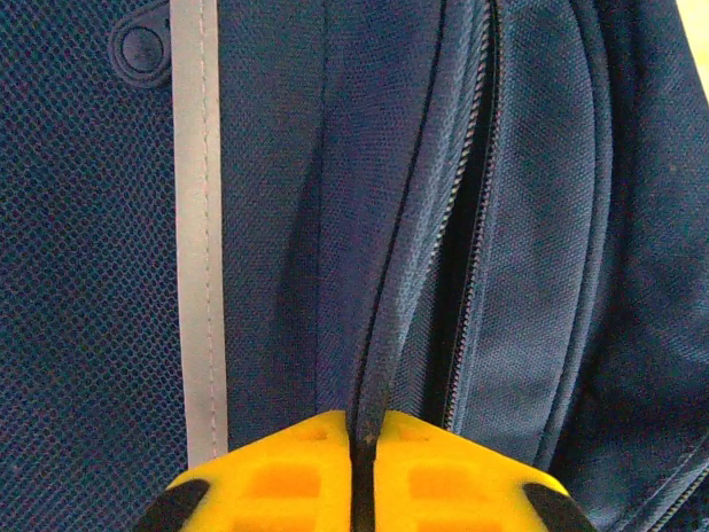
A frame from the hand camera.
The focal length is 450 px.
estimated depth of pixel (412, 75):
7.5 centimetres
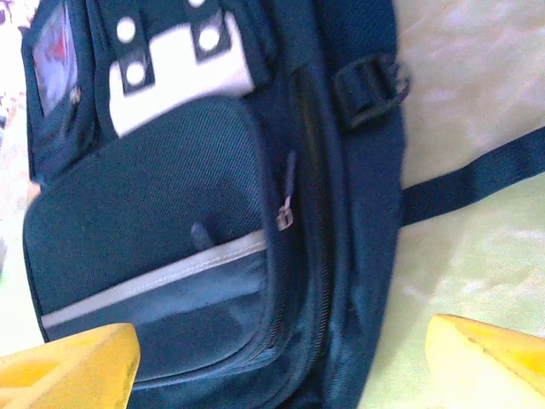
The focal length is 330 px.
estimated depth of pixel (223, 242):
17.3 centimetres
